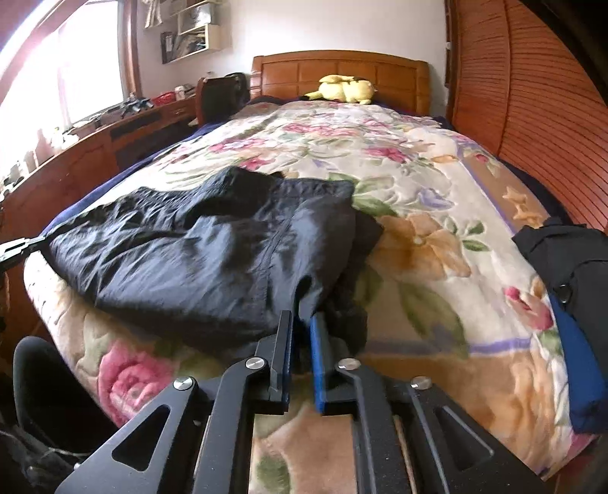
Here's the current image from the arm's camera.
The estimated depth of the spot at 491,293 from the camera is 10.1 inches.
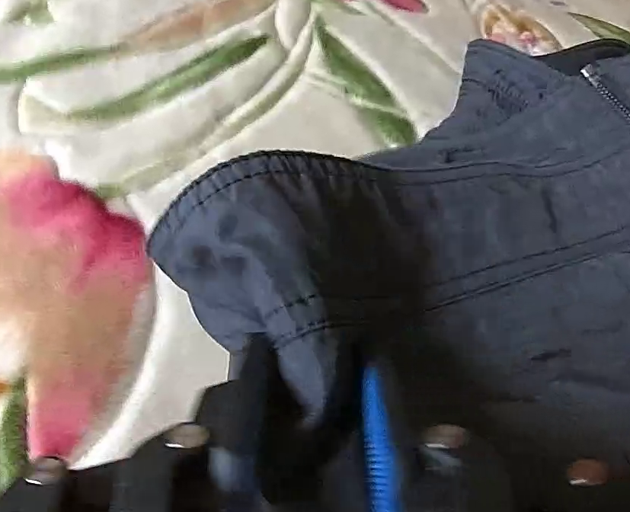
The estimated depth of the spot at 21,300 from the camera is 6.0 inches.
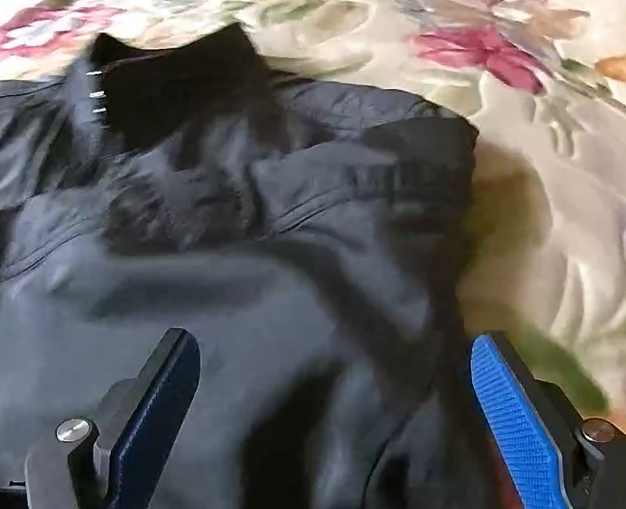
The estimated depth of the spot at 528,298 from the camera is 9.9 inches.
